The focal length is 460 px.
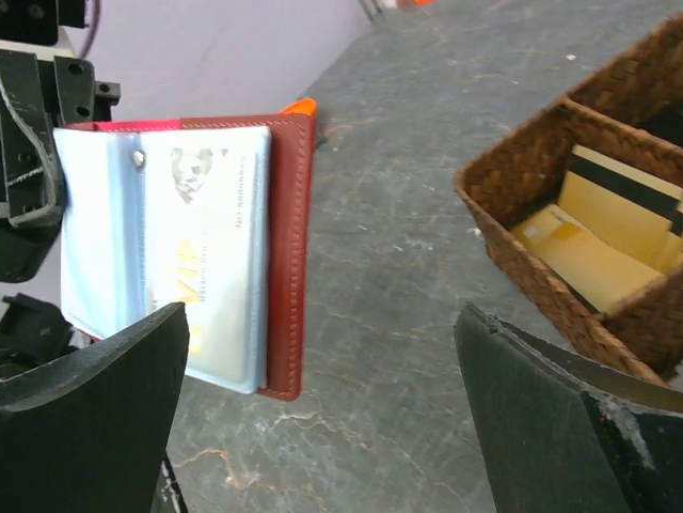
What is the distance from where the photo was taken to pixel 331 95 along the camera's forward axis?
0.735 m

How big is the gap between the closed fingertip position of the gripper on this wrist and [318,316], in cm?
28.6

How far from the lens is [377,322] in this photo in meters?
0.387

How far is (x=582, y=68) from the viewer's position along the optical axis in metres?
0.446

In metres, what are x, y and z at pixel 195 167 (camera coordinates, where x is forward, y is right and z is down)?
(0.168, -0.054, -0.033)

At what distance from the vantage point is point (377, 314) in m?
0.393

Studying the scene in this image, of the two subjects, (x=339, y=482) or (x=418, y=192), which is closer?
(x=339, y=482)

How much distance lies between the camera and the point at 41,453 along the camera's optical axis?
7.0 centimetres

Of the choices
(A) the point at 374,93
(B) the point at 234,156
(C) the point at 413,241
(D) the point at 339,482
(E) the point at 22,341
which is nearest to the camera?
(B) the point at 234,156

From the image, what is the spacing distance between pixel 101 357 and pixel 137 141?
0.115m

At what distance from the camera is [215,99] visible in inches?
31.60

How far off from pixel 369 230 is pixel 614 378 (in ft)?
1.269

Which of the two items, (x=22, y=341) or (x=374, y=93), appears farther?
(x=374, y=93)

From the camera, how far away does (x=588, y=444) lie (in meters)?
0.075

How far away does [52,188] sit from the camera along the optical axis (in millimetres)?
206

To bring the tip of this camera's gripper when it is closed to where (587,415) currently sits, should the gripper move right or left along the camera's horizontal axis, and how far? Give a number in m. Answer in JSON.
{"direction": "right", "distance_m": 0.046}

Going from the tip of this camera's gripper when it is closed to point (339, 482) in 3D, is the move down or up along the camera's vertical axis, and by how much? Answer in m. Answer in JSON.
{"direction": "down", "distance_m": 0.138}

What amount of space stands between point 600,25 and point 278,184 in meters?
0.471

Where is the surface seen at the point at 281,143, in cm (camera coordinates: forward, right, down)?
(15.7, -2.1, -3.8)

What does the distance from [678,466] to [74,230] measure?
22.7 cm

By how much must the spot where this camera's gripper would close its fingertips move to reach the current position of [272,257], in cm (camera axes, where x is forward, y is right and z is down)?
(1.3, -1.8, -1.7)

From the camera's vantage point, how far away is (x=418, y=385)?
33.0 cm

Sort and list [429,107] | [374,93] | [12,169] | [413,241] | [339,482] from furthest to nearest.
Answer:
1. [374,93]
2. [429,107]
3. [413,241]
4. [339,482]
5. [12,169]

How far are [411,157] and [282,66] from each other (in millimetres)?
457

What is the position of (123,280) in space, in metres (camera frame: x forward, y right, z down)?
(0.189, -0.091, 0.010)

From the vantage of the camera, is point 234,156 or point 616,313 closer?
point 234,156

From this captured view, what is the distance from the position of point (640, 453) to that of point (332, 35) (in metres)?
0.938
